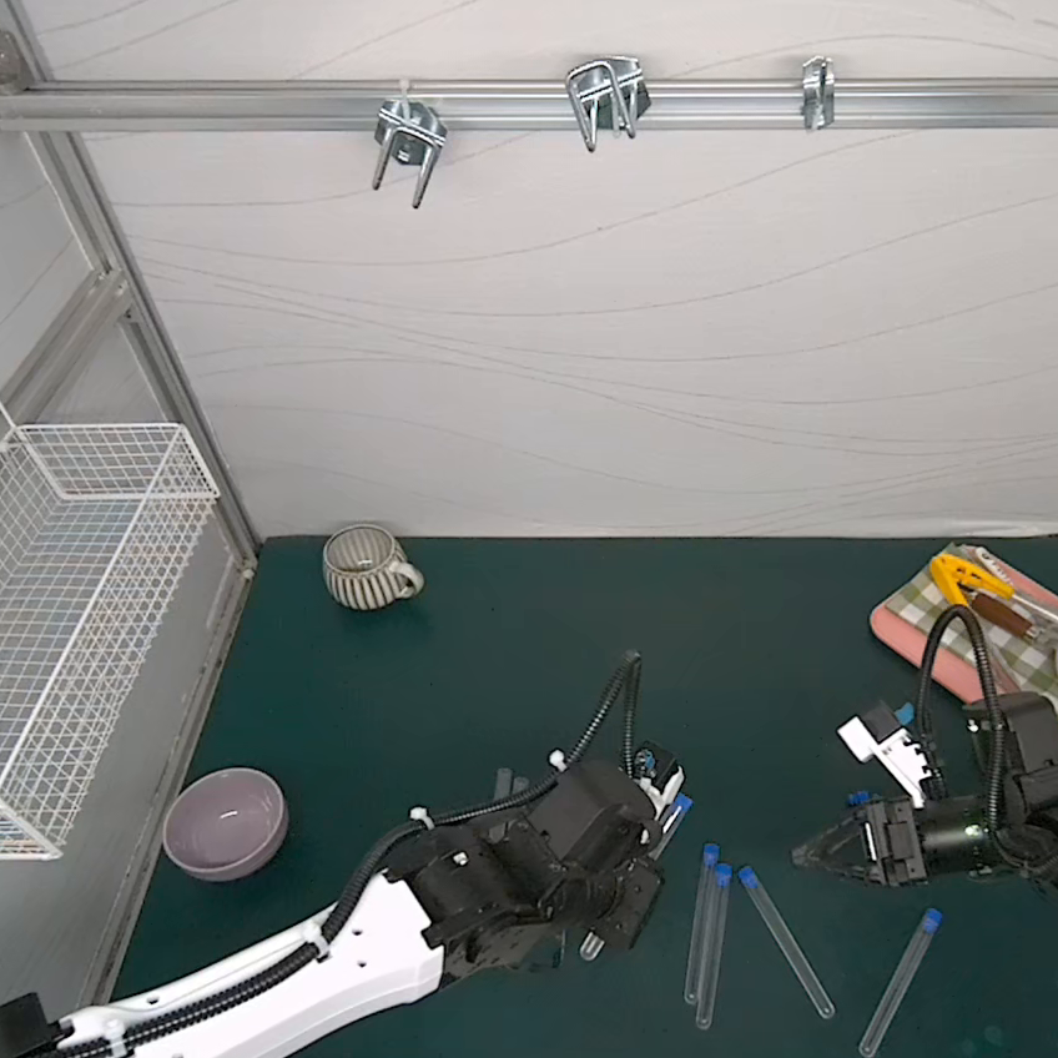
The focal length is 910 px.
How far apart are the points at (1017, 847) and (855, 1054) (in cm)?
29.8
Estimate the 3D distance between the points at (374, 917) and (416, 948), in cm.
3.0
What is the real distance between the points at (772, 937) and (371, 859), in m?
0.483
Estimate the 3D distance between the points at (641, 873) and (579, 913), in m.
0.082
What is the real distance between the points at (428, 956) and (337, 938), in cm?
5.0
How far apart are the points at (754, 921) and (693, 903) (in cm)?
6.2
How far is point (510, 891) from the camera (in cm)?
54.5
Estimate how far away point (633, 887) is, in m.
0.683
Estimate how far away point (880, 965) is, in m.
0.868
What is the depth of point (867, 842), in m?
0.692
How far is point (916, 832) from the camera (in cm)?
69.3
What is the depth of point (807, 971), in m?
0.860
